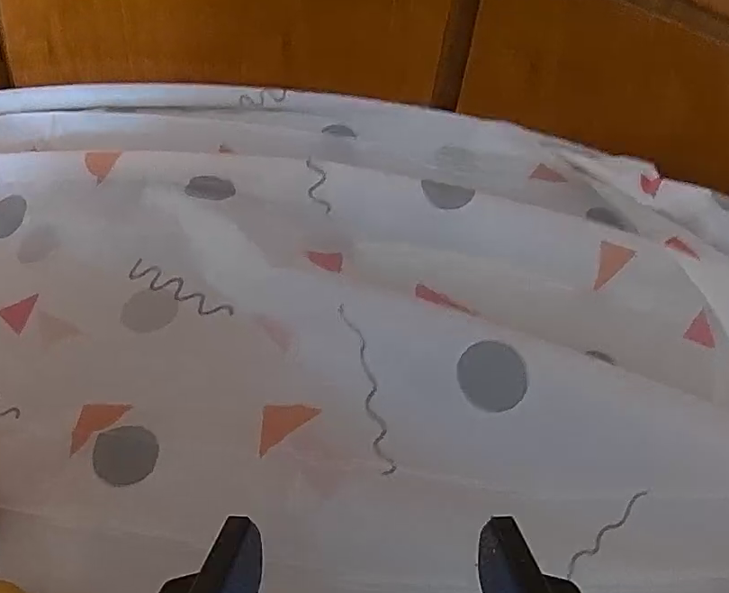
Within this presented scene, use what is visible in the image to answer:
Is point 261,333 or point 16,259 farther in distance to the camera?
point 16,259

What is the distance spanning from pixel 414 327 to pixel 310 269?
59mm

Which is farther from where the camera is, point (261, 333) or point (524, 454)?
point (261, 333)

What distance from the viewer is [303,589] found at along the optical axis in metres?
0.178

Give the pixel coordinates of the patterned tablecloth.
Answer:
(471, 312)

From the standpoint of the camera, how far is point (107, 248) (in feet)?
0.968

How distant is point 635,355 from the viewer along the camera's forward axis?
0.276 metres

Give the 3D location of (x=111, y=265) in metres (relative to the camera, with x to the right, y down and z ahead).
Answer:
(-0.141, -0.021, 0.288)

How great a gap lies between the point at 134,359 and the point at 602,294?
0.823 feet

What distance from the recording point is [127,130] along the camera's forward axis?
35.9 cm

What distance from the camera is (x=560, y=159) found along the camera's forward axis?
36.9 centimetres

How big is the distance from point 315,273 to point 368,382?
5.7cm

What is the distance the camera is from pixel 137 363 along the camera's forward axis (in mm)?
244

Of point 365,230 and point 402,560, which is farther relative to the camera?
point 365,230

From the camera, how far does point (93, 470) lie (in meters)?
0.201

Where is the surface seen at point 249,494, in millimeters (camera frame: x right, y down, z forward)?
(-45, 76, 202)

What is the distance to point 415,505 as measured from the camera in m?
0.205

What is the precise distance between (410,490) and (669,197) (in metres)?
0.270
